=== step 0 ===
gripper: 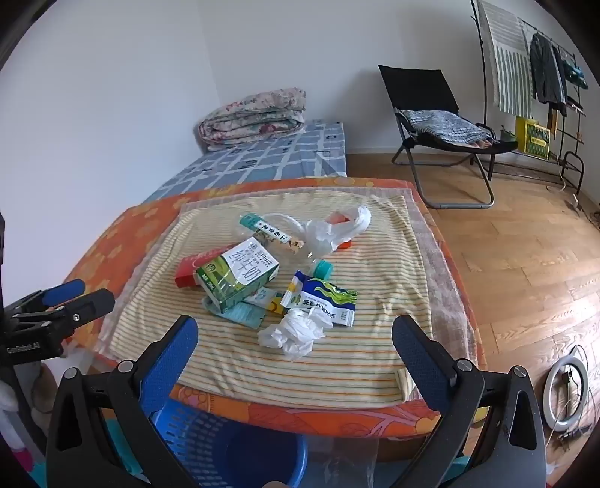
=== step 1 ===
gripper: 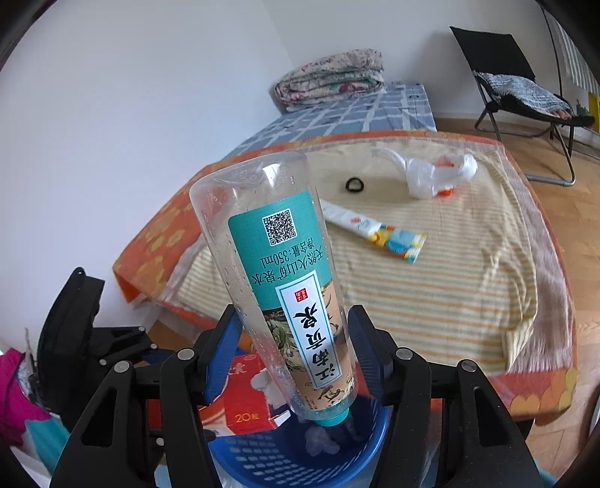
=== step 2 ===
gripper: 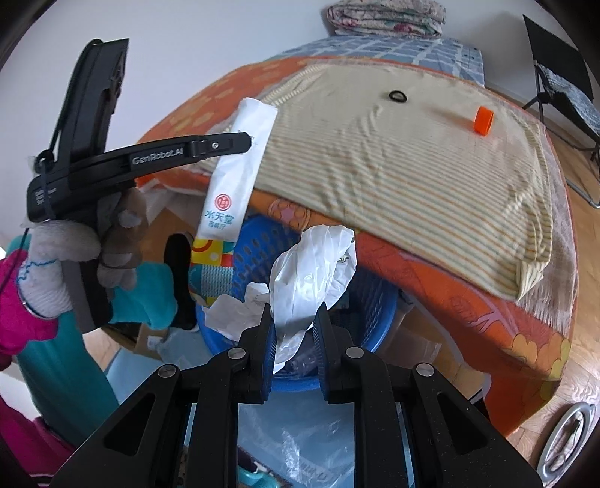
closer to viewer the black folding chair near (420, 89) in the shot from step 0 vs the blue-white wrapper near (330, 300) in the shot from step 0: the blue-white wrapper
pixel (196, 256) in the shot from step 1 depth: 17 inches
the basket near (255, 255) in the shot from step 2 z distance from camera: 15 inches
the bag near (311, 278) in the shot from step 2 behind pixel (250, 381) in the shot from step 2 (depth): 2 inches
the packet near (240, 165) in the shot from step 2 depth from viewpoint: 8 inches
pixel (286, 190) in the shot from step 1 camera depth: 3 inches
